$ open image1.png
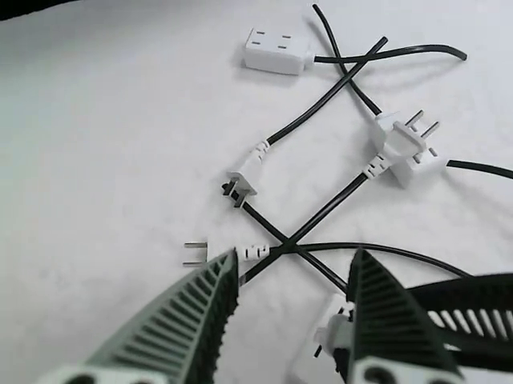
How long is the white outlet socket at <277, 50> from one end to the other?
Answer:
about 5.8 centimetres
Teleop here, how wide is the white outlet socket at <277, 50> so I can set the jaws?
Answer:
about 3.1 centimetres
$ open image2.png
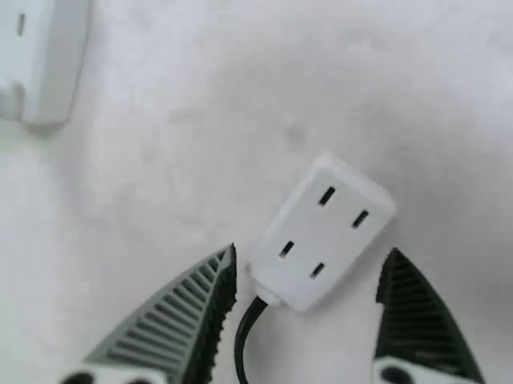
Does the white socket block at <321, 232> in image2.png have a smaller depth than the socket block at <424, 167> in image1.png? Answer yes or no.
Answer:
yes
